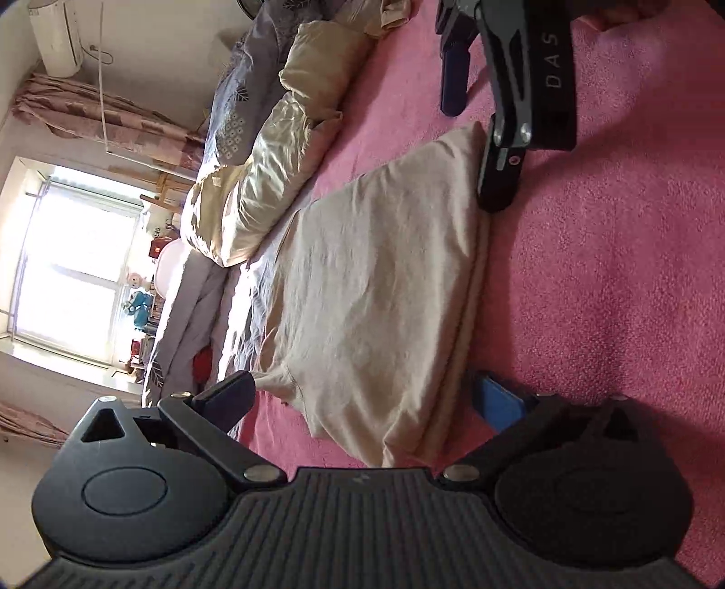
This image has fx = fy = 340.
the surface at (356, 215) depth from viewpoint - 24 centimeters
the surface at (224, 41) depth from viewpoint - 139 centimeters
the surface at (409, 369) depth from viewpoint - 16 centimeters
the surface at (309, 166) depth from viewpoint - 46 centimeters
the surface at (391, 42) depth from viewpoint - 38 centimeters
